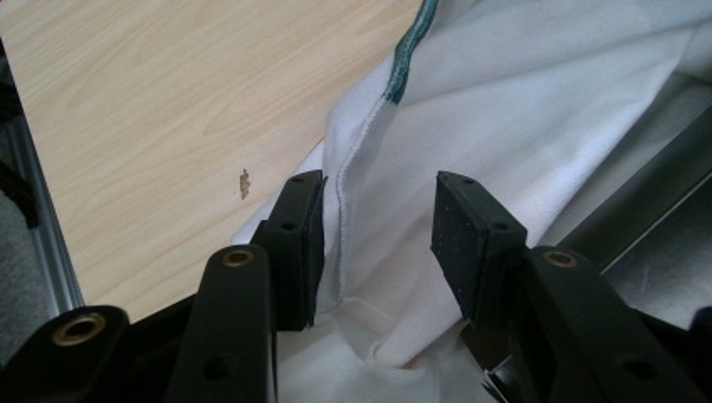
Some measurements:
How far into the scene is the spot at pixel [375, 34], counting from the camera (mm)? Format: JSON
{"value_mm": 194}
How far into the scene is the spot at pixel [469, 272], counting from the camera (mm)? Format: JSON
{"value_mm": 83}
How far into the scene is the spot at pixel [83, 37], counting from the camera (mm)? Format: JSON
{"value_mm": 232}
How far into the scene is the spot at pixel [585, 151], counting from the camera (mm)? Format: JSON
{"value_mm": 138}
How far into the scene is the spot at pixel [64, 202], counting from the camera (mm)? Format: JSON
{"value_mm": 214}
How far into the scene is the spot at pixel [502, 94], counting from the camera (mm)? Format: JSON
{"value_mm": 158}
